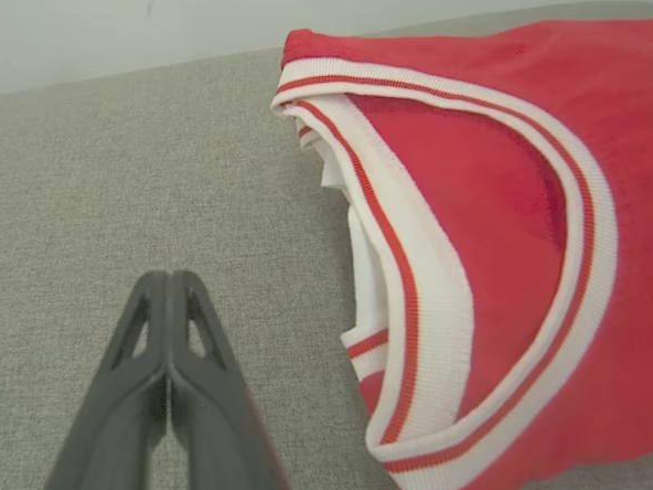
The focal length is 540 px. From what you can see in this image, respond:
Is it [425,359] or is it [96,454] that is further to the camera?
[425,359]

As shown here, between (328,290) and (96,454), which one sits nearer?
(96,454)

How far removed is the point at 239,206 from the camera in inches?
10.11

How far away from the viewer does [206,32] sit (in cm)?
54.6

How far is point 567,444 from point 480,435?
0.086ft

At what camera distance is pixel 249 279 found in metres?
0.224

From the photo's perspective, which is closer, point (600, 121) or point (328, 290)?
point (600, 121)

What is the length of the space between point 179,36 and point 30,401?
0.454 metres

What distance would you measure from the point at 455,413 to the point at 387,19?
0.505m

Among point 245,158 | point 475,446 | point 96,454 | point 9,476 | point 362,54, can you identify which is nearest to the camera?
point 96,454

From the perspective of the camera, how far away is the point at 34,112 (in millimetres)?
351

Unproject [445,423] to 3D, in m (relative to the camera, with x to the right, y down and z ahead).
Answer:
(0.027, 0.043, 0.143)

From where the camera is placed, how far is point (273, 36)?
22.06 inches

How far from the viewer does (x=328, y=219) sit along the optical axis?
25.0 cm

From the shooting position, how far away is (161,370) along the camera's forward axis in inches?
3.00

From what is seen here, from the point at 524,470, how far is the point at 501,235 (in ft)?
0.200

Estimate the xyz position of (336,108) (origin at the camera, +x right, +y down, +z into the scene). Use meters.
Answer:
(0.003, -0.049, 0.201)

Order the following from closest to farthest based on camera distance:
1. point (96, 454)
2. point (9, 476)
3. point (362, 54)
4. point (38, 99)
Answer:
point (96, 454), point (9, 476), point (362, 54), point (38, 99)

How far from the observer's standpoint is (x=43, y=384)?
0.189 metres

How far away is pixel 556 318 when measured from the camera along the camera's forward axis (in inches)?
6.17

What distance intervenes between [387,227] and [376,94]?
56mm

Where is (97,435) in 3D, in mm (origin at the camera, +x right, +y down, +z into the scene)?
(-27, 23, 62)

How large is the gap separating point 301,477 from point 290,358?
0.136 ft
